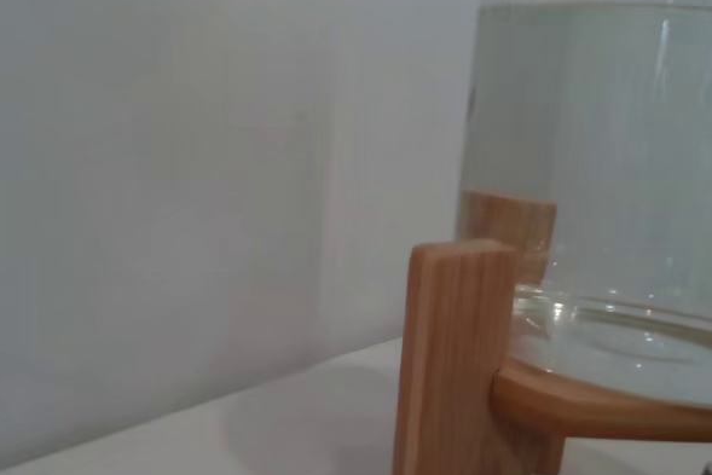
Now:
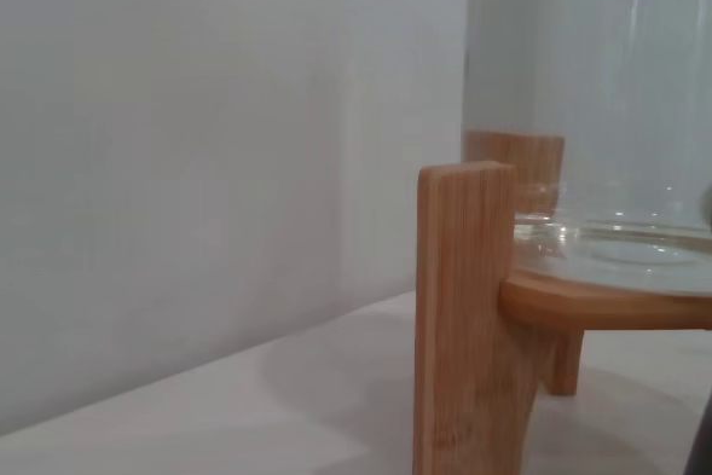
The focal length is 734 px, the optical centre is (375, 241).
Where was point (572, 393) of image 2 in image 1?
[556, 472]
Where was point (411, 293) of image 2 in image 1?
[390, 344]
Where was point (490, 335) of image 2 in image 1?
[479, 432]
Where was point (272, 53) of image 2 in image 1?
[260, 91]
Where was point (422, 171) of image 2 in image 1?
[415, 249]
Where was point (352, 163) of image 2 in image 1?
[336, 208]
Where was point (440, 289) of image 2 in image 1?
[428, 382]
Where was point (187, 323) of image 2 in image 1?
[149, 372]
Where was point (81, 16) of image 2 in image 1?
[55, 43]
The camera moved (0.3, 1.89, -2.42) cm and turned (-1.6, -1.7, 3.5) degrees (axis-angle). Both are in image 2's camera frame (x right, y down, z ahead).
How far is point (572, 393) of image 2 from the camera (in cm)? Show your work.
Match in image 1: (556, 472)
Lens distortion: small
Without the rotation = (556, 472) rotated by (1.6, 1.7, -3.5) degrees = (591, 439)
Disparity in y = 439 - 393 = 46 px
Pixels from centre = 439 - 241 = 198 px
Depth = (focal length × move down - pixels from centre × move ahead) / disparity = (734 × 1.89 - 198 × (-2.42)) / 46 = (1387.26 - (-479.16)) / 46 = 1866.42 / 46 = 40.6 cm
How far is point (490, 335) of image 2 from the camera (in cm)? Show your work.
Match in image 1: (479, 432)
Lens distortion: small
Without the rotation = (479, 432) rotated by (1.6, 1.7, -3.5) degrees = (511, 404)
Disparity in y = 404 - 335 = 69 px
Pixels from centre = 404 - 241 = 163 px
Depth = (focal length × move down - pixels from centre × move ahead) / disparity = (734 × 1.89 - 163 × (-2.42)) / 69 = (1387.26 - (-394.46)) / 69 = 1781.72 / 69 = 25.8 cm
